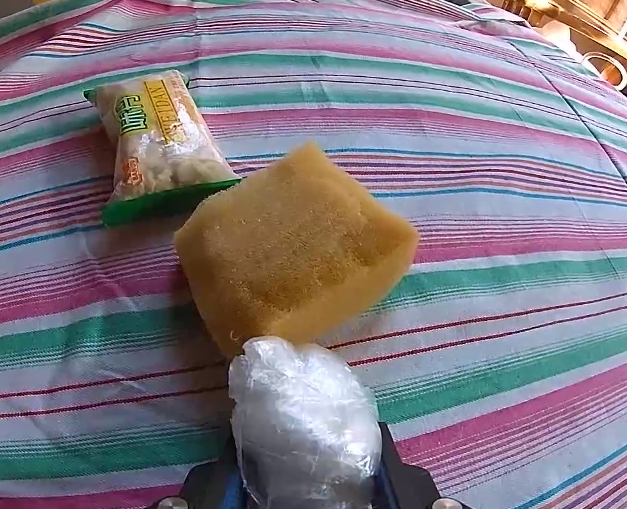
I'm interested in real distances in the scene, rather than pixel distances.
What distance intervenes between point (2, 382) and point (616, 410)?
27.1cm

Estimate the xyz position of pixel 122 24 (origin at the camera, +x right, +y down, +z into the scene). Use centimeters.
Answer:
(-15.4, -20.0, 26.0)

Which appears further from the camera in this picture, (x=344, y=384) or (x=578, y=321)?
(x=578, y=321)

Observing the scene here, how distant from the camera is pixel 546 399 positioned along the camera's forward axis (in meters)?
0.137

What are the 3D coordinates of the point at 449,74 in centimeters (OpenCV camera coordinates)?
(10.6, -14.7, 27.8)

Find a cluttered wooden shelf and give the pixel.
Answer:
(560,2)

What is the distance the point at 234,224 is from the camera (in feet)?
0.407

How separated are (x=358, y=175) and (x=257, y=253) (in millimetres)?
93

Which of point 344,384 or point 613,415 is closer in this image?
point 344,384

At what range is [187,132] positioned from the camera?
0.165 m

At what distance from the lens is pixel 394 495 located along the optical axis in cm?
7.4

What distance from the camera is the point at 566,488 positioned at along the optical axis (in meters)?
0.114

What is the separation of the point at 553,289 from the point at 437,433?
10.2 centimetres

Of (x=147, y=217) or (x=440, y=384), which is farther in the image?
(x=147, y=217)

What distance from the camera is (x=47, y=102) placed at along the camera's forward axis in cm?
20.4

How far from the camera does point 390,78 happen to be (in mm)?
255

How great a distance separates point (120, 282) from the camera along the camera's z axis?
0.141m

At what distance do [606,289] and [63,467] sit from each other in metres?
0.271
